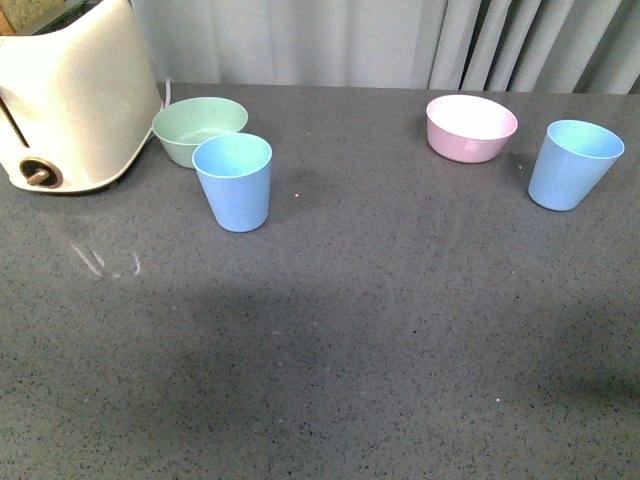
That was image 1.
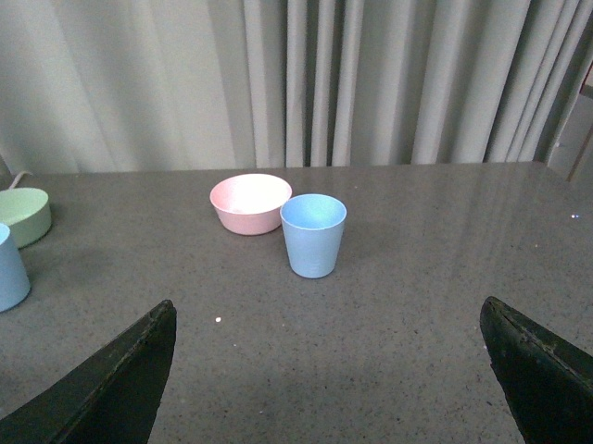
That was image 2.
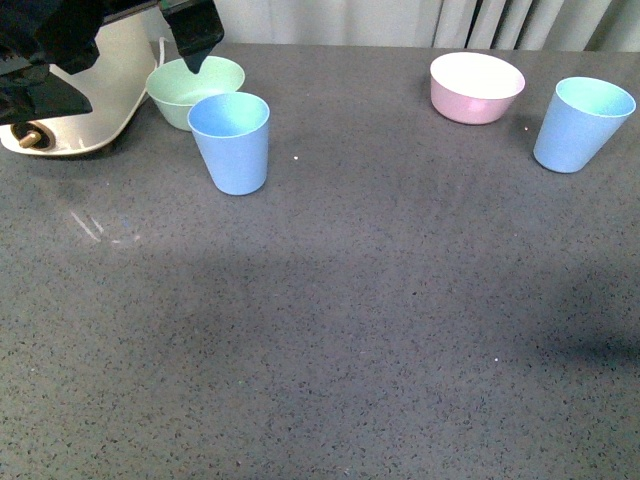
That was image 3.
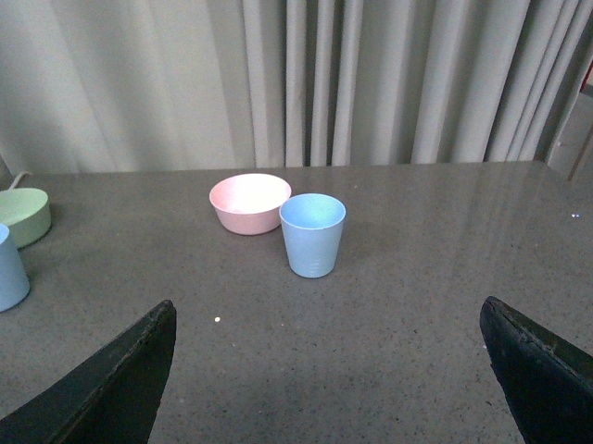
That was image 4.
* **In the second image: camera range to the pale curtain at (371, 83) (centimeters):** 64.6
